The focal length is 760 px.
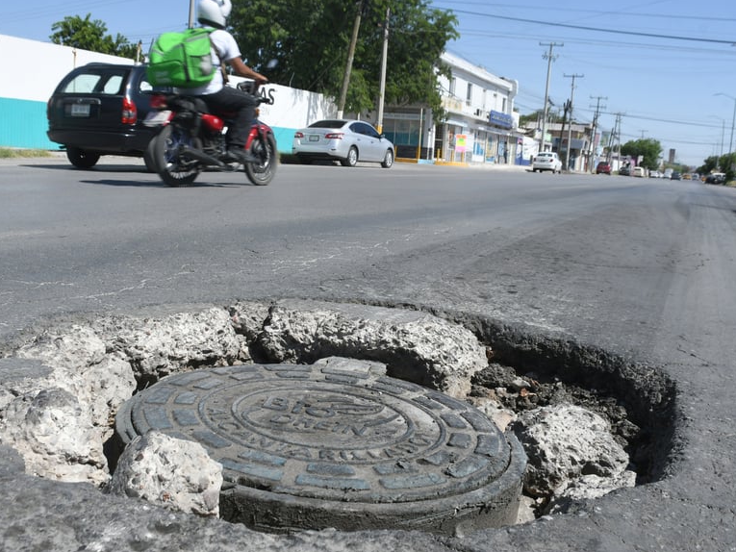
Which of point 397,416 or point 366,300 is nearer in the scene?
point 397,416

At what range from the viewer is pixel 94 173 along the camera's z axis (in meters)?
10.6

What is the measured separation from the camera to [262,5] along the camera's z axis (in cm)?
3800

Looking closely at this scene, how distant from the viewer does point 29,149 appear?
1603 cm

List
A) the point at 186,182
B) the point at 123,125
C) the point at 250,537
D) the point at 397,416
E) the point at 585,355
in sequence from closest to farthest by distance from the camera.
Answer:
1. the point at 250,537
2. the point at 397,416
3. the point at 585,355
4. the point at 186,182
5. the point at 123,125

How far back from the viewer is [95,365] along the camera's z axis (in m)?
2.59

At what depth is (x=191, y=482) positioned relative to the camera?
5.36ft

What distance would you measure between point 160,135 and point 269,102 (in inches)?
52.8

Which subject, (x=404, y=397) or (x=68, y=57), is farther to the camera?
(x=68, y=57)

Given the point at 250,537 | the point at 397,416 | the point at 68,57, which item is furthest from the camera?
the point at 68,57

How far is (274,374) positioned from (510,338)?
115cm

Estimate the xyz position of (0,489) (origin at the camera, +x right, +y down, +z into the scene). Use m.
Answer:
(-0.74, 0.43, 1.50)

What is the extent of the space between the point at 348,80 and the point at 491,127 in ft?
90.7

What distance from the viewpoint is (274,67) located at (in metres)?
39.8

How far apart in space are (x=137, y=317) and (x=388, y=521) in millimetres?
1585

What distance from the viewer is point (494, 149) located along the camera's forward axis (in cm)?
6200

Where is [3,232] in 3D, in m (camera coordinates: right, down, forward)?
(-2.35, -0.28, 4.82)

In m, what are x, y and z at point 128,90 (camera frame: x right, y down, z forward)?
(-3.39, -2.62, 10.64)

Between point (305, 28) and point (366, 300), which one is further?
point (305, 28)

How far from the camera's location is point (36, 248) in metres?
4.31

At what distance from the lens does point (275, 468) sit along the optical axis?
1.84 meters

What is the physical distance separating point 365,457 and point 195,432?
46 centimetres

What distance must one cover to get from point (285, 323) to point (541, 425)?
118 cm
